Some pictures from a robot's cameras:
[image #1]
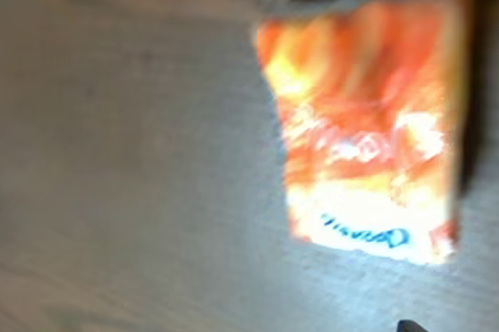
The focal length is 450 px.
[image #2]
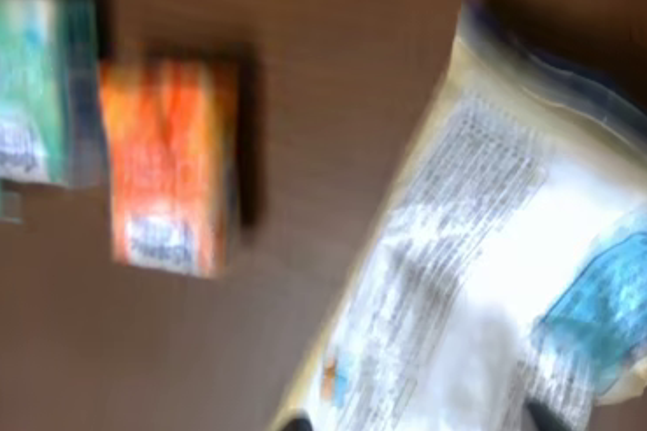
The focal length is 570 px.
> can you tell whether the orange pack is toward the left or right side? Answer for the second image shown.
left
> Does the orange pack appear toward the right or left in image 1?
right
